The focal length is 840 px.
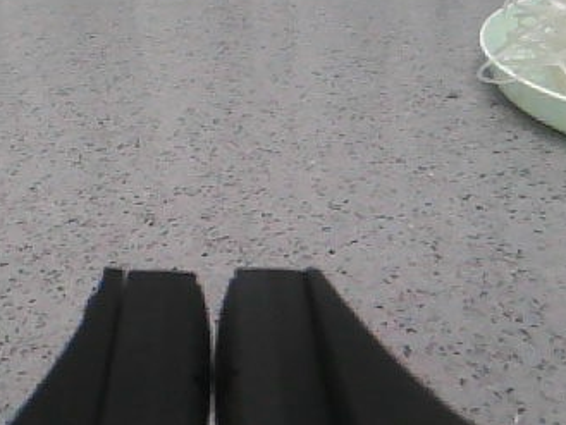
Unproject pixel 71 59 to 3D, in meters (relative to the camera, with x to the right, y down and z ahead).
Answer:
(-0.116, -0.083, 0.449)

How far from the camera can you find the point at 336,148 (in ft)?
1.123

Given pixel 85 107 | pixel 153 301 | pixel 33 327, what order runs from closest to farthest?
pixel 153 301 → pixel 33 327 → pixel 85 107

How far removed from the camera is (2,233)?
11.59 inches

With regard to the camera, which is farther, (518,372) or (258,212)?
(258,212)

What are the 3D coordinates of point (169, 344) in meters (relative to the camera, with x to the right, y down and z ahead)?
(-0.013, 0.015, 0.097)

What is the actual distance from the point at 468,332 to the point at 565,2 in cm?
16.7

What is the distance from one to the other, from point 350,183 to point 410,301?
2.89 inches

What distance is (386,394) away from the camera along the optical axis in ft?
0.276

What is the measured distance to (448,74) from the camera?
1.334ft

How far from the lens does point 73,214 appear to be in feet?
0.995

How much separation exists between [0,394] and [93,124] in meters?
0.172

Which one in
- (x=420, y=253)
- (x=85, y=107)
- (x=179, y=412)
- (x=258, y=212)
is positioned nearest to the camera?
(x=179, y=412)

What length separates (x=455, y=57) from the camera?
0.427 meters

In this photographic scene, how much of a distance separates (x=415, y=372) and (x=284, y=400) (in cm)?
14.3

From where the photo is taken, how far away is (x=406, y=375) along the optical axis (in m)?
0.089

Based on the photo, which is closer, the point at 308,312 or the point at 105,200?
the point at 308,312

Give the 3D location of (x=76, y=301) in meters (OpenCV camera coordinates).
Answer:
(-0.063, 0.027, 0.258)

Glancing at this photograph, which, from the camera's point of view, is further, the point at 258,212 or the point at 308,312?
the point at 258,212

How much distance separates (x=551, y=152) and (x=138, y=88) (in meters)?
0.193

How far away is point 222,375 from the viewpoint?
0.097m

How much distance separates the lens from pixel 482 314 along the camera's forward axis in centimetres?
24.8

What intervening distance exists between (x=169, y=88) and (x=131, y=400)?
0.332m
